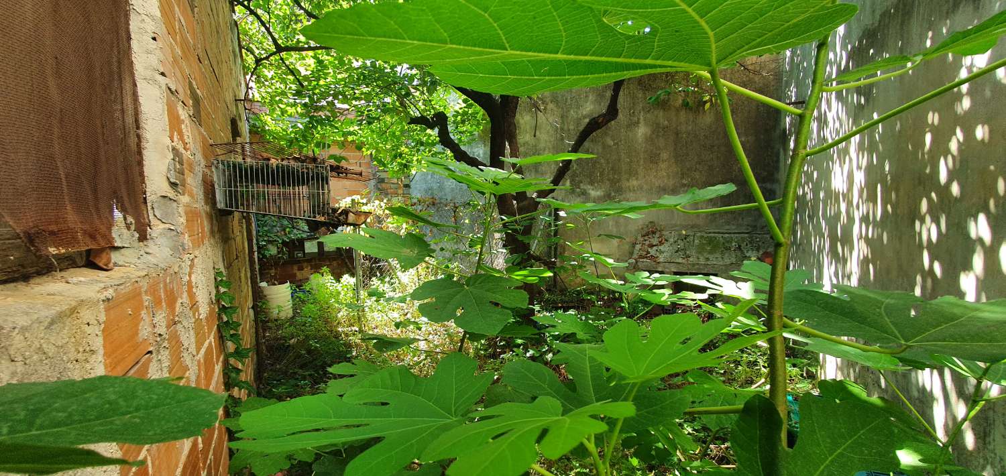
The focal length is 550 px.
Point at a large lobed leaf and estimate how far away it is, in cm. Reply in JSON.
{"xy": [668, 346], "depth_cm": 67.6}
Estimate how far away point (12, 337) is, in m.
0.723
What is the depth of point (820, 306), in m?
0.770
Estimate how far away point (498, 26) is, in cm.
57.3
